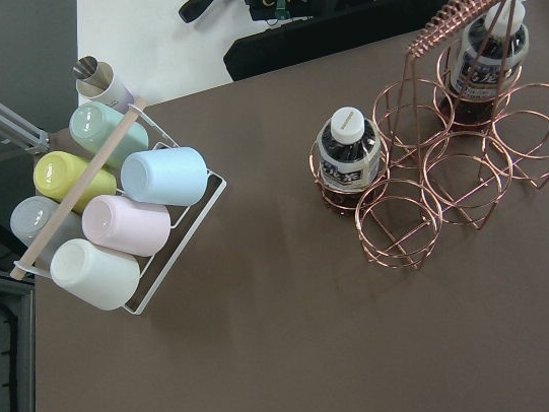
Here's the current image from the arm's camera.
the point at (402, 143) range from camera: 0.65 m.
distance camera to the point at (255, 356): 0.61 m.
which farther the point at (75, 307) or the point at (398, 317): The point at (75, 307).
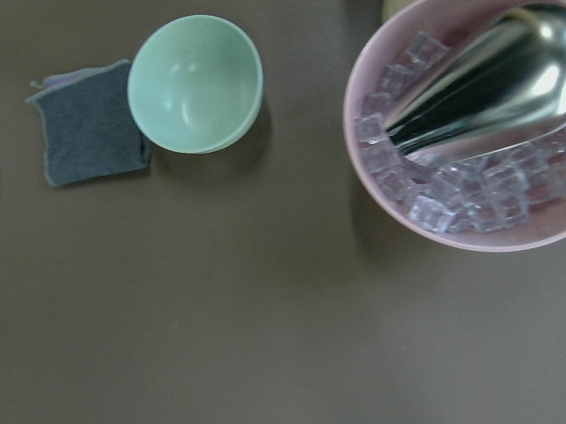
the point at (42, 286) range from camera: 0.47 m.
distance camera to the point at (417, 195): 0.33 m.
which farther the point at (316, 283) or the point at (548, 215): The point at (316, 283).
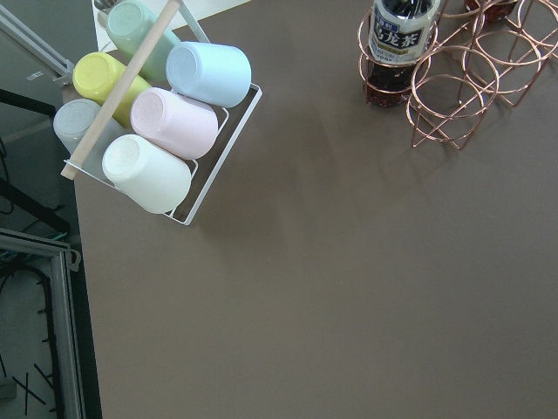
the point at (112, 335) range from camera: 0.56 m.
distance camera to the point at (207, 110): 0.49 m.
which farther the point at (370, 71) or the point at (33, 201): The point at (33, 201).
